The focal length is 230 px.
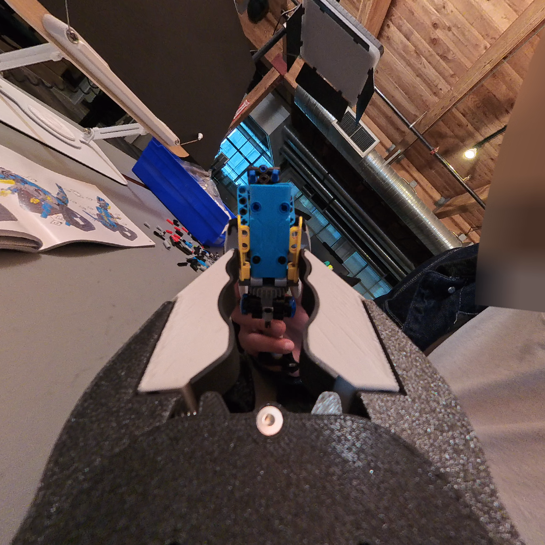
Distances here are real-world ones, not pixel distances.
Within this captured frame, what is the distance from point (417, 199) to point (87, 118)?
157.64 inches

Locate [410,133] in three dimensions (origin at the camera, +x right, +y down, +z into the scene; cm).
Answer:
(183.7, -184.9, 304.8)

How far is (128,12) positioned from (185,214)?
13.37 inches

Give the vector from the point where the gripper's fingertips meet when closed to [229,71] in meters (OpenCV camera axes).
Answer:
(-0.094, -0.429, 0.352)

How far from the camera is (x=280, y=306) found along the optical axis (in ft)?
0.486

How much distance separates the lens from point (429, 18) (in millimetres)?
2275

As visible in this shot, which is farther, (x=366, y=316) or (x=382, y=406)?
(x=366, y=316)

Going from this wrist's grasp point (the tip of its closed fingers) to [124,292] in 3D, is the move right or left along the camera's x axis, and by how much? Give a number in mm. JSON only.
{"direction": "left", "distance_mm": 150}

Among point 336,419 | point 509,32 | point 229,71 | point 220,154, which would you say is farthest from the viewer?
point 220,154

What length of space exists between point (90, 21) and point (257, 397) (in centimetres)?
48.9

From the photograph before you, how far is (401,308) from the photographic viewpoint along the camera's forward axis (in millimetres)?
373

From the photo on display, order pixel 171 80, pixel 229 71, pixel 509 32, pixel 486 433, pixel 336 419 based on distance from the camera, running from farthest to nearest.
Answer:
1. pixel 509 32
2. pixel 229 71
3. pixel 171 80
4. pixel 486 433
5. pixel 336 419

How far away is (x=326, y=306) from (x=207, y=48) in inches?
22.48

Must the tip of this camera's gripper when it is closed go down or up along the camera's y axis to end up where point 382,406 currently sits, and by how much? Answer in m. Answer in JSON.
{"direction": "down", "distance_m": 0.048}

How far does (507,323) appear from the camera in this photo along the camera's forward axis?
0.246 meters

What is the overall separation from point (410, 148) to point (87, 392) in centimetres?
475.6

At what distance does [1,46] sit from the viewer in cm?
201.5

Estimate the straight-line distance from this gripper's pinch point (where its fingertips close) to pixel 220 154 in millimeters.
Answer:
4584

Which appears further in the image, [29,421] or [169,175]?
[169,175]

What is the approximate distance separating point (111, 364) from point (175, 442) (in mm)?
35

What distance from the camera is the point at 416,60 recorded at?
265.2cm

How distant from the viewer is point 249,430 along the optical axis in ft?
0.163

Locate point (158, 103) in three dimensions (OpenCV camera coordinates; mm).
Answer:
(-194, -287, 388)

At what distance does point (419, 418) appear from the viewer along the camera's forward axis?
56 millimetres

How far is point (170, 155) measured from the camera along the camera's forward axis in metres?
0.557

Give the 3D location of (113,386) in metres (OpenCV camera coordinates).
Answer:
(-0.043, 0.031, 0.062)

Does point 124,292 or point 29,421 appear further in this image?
point 124,292
